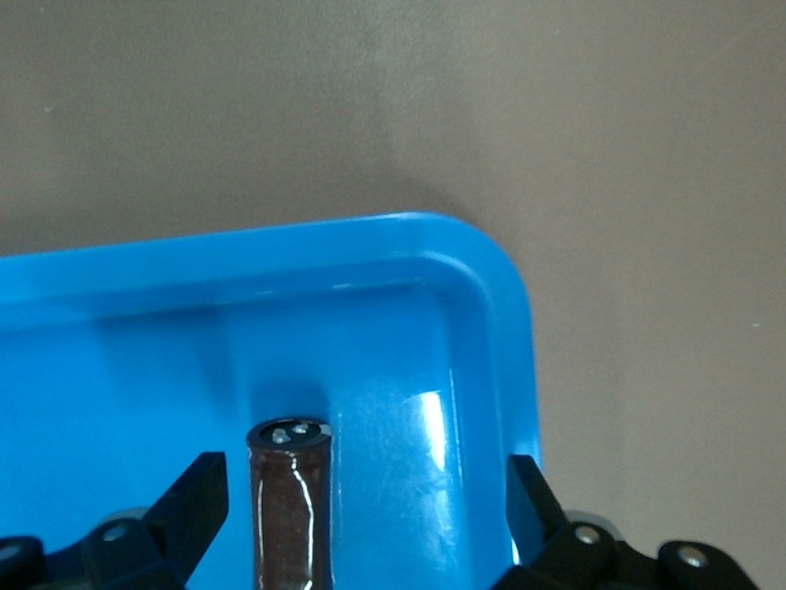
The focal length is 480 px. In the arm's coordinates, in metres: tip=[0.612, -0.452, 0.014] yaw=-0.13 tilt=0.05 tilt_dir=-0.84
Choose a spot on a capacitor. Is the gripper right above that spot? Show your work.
Capacitor: pixel (291, 504)
Going straight down, the gripper lands at: (368, 454)
Error right in the image: about -0.026 m
Error up in the image: about -0.006 m
Image right, in the arm's axes = (cos(yaw), sin(yaw)) = (cos(-0.13), sin(-0.13)) = (0.992, -0.130)
Image up, in the arm's axes = (-sin(yaw), cos(yaw)) = (0.130, 0.992)
Move = error right * image right + error up * image up = -0.026 * (0.992, -0.130) + (-0.006) * (0.130, 0.992) = (-0.027, -0.003) m
Goal = tip + move = (0.612, -0.452) + (-0.027, -0.003) = (0.585, -0.455) m
Distance to move = sqrt((-0.027)^2 + (-0.003)^2) = 0.027 m
Lined up (within 0.02 m)? 0.027 >= 0.02, so no
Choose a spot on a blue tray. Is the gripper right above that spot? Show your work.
Blue tray: pixel (369, 228)
Going straight down, the gripper lands at: (368, 454)
Error right in the image: about 0.004 m
Error up in the image: about 0.086 m
Image right, in the arm's axes = (cos(yaw), sin(yaw)) = (cos(-0.13), sin(-0.13)) = (0.992, -0.130)
Image up, in the arm's axes = (-sin(yaw), cos(yaw)) = (0.130, 0.992)
Move = error right * image right + error up * image up = 0.004 * (0.992, -0.130) + 0.086 * (0.130, 0.992) = (0.015, 0.085) m
Goal = tip + move = (0.612, -0.452) + (0.015, 0.085) = (0.627, -0.367) m
Distance to move = sqrt(0.015^2 + 0.085^2) = 0.086 m
Lined up (within 0.02 m)? 0.086 >= 0.02, so no
